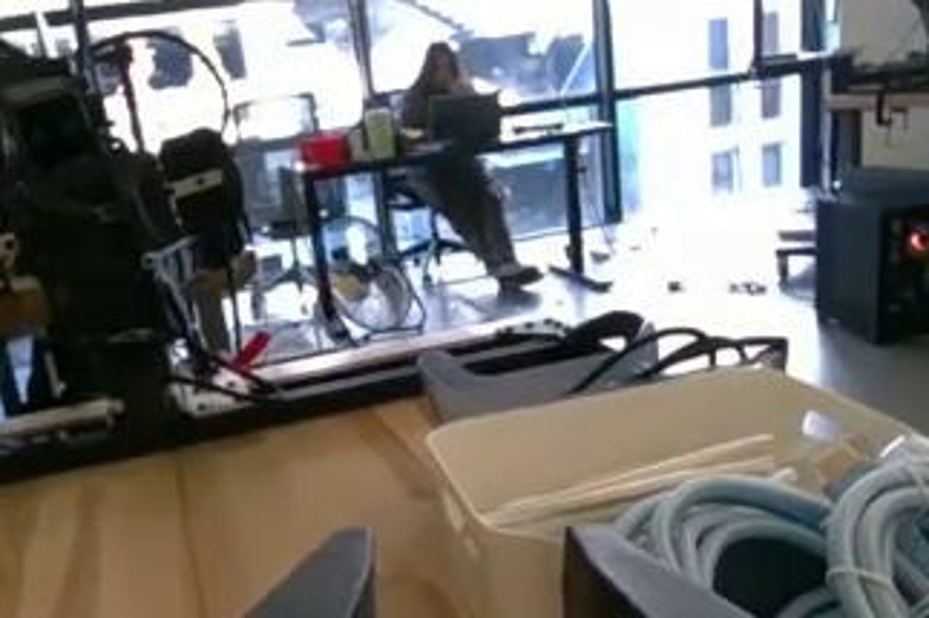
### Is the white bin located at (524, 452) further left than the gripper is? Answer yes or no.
No.

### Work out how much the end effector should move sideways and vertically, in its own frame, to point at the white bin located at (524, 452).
52 millimeters to the right, 131 millimeters down.

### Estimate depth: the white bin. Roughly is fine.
485 millimeters.

